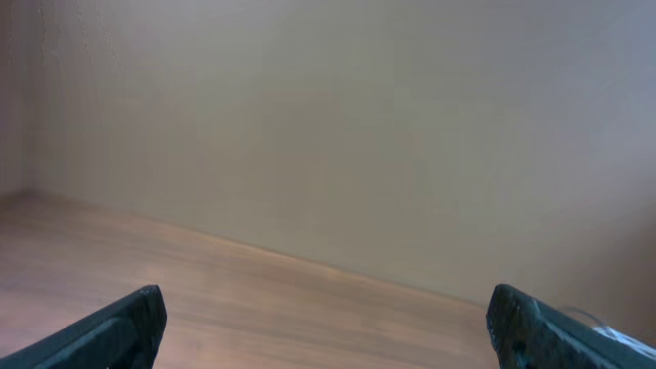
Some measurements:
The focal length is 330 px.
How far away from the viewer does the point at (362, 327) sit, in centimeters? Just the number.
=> 59.7
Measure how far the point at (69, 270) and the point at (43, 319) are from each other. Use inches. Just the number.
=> 4.1
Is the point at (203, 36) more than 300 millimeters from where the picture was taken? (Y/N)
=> Y.
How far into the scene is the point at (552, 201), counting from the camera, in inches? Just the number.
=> 28.1
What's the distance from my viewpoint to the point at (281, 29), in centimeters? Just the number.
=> 59.5
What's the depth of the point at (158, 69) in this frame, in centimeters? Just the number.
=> 61.4
